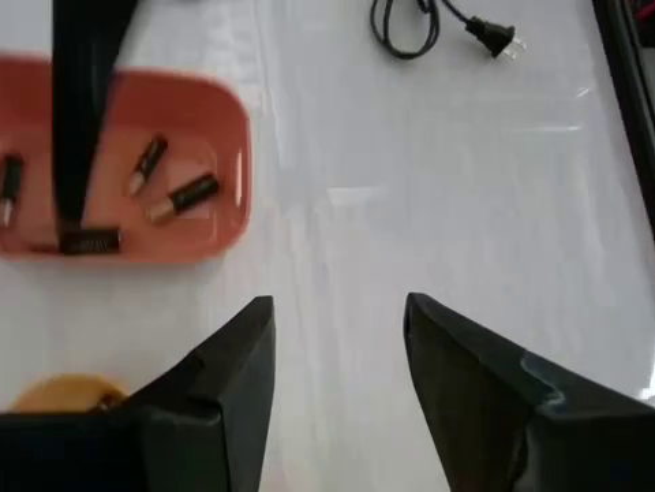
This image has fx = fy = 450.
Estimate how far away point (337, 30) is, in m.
0.346
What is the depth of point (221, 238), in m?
0.270
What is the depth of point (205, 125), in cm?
27.6
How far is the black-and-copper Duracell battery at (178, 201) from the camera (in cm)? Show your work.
True span ≈ 4.8 cm
Endpoints: (147, 218), (217, 180)
Span in pixels = √((217 − 147)² + (218 − 180)²) = 80 px
Distance from the camera = focal length × true span ÷ span in pixels = 450 × 4.8 ÷ 80 = 27.0 cm
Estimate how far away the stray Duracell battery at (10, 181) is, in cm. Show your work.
True span ≈ 4.3 cm
Endpoints: (4, 228), (14, 154)
Span in pixels = √((14 − 4)² + (228 − 154)²) = 75 px
Distance from the camera = focal length × true span ÷ span in pixels = 450 × 4.3 ÷ 75 = 25.8 cm
